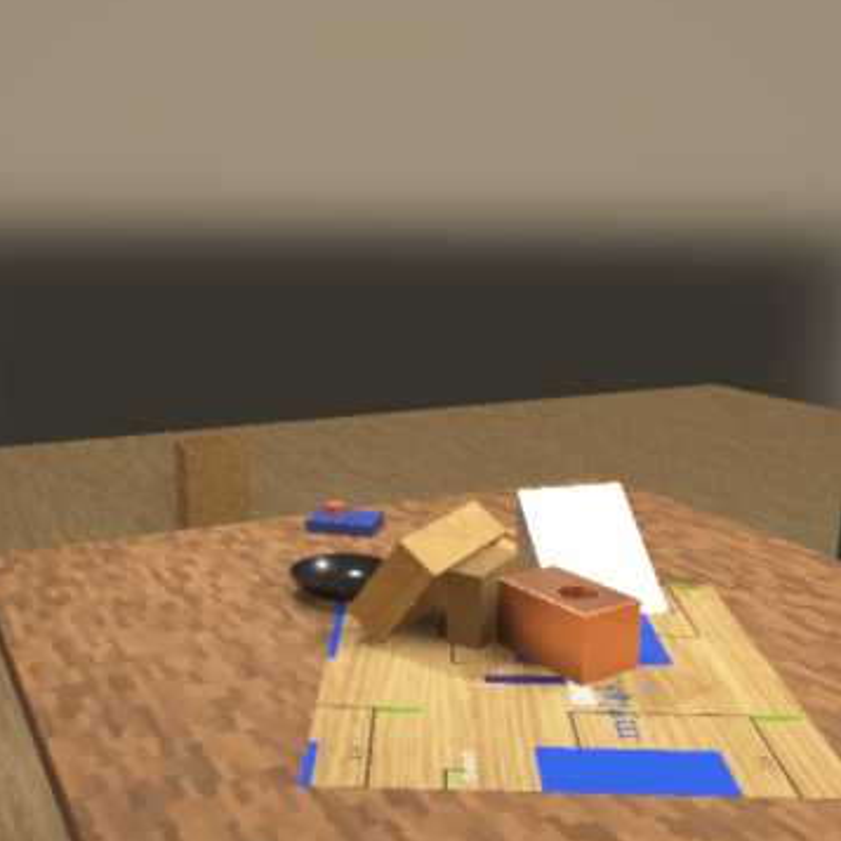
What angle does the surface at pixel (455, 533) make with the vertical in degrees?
About 54 degrees
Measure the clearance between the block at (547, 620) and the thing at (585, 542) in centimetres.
About 2 centimeters
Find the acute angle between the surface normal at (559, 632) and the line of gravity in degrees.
About 90 degrees
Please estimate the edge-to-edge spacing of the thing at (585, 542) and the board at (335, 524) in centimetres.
About 22 centimeters
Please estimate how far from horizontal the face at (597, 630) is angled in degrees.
About 90 degrees
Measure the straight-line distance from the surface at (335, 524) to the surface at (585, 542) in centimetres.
About 34 centimeters
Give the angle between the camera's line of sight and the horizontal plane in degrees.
About 11 degrees
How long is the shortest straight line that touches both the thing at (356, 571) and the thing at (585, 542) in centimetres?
About 13 centimeters
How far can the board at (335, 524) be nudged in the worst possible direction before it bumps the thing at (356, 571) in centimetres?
About 14 centimeters
